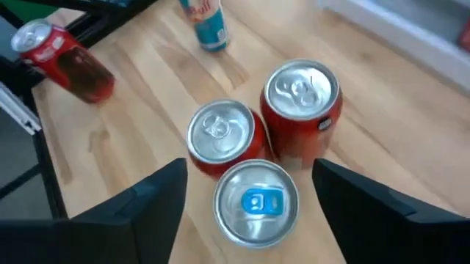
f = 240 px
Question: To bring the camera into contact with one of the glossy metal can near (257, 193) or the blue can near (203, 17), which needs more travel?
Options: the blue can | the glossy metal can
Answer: the blue can

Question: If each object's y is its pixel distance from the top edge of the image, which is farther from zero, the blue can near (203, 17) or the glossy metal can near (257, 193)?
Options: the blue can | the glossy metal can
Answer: the glossy metal can

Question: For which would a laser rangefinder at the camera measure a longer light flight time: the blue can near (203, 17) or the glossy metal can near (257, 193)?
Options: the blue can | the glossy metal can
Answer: the blue can

